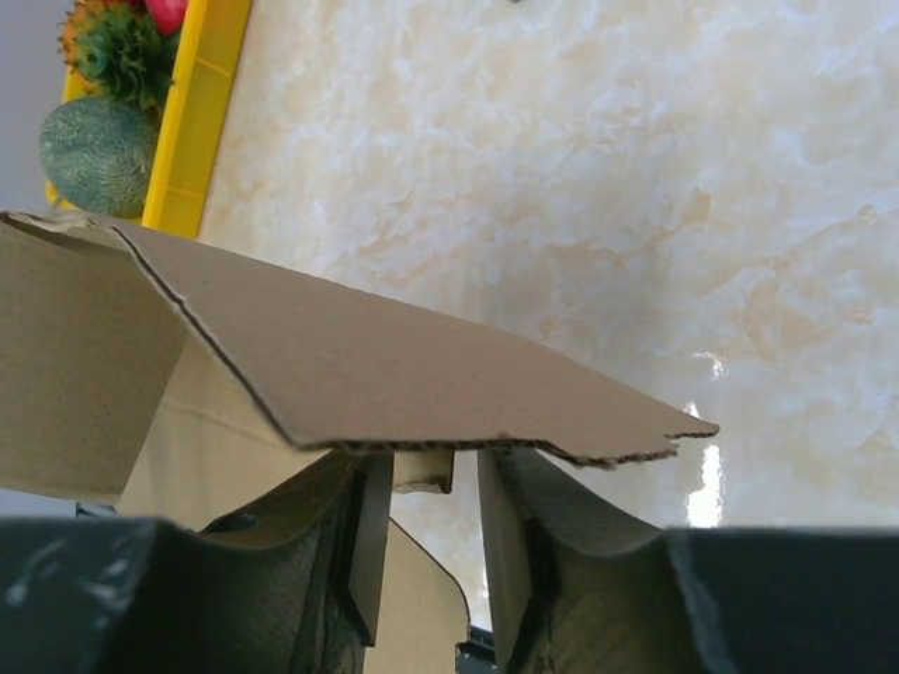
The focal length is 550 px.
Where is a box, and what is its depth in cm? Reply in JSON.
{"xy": [214, 28], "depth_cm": 51.7}
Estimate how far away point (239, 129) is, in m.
0.550
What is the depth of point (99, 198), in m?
0.527
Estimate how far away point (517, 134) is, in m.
0.376
